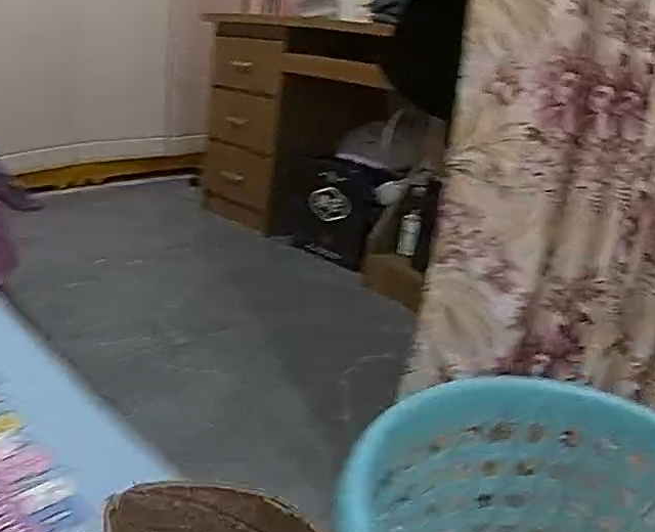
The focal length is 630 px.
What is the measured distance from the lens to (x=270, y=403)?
1.208 m

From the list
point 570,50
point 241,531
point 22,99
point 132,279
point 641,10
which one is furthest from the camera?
point 22,99

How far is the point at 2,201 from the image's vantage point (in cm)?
95.6

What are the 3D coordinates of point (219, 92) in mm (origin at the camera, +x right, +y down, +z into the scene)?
(-361, -626, 2180)

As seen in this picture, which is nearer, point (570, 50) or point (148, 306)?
point (570, 50)

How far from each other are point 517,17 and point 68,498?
2.196 feet

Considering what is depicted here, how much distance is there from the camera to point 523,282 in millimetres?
753

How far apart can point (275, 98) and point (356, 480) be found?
1844mm

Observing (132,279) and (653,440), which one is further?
(132,279)

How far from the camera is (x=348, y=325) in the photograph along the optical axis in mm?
1574

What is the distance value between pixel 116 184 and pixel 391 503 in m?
2.476

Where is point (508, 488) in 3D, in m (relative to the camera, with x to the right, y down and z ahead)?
(0.114, 0.130, 0.359)

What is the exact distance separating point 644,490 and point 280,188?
5.989 ft

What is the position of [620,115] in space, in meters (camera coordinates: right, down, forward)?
(0.408, -0.225, 0.802)

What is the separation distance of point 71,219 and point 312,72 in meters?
0.972

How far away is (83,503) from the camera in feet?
0.737

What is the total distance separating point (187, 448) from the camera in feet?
3.404

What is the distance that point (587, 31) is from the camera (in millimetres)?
657

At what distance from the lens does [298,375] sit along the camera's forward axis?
4.320ft

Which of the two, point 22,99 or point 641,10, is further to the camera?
point 22,99

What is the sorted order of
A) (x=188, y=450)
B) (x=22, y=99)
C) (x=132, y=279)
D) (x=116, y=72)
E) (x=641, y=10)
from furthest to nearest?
1. (x=116, y=72)
2. (x=22, y=99)
3. (x=132, y=279)
4. (x=188, y=450)
5. (x=641, y=10)

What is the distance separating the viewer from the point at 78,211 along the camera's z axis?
2178 millimetres

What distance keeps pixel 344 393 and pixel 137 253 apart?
881 mm
